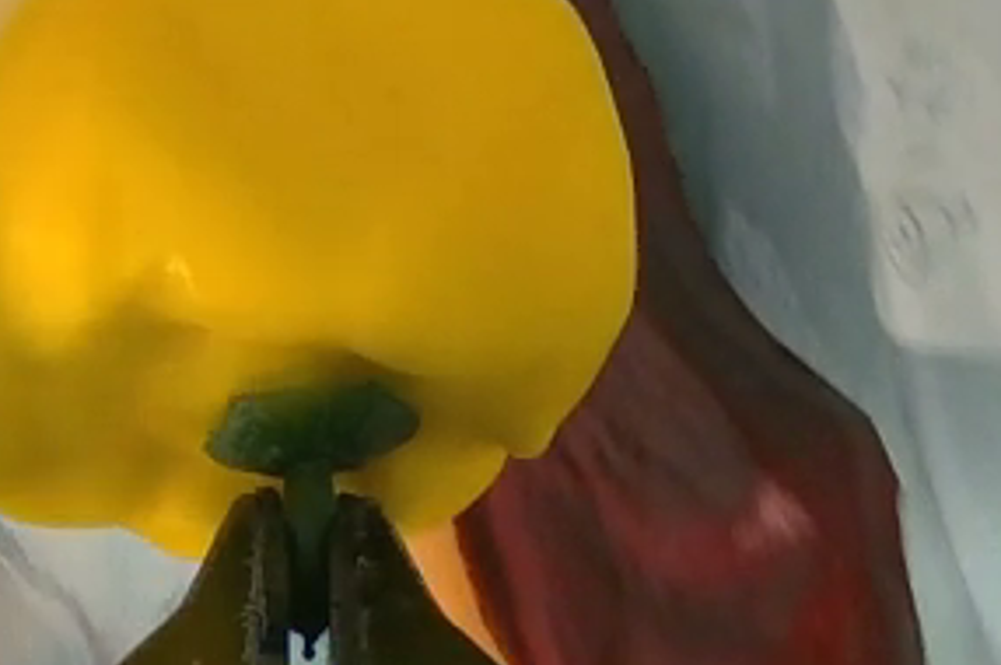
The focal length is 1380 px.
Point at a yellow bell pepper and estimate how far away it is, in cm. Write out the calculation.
Location: (285, 138)
Opposite edges: (5, 14), (544, 444)
Size in pixels = √((544 - 5)² + (444 - 14)²) = 690 px
Real size ≈ 7.0 cm
Depth = focal length · real size / size in pixels = 1380 · 7.0 / 690 = 14.0 cm
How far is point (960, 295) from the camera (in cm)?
23.7
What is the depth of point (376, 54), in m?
0.131
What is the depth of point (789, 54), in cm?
24.1
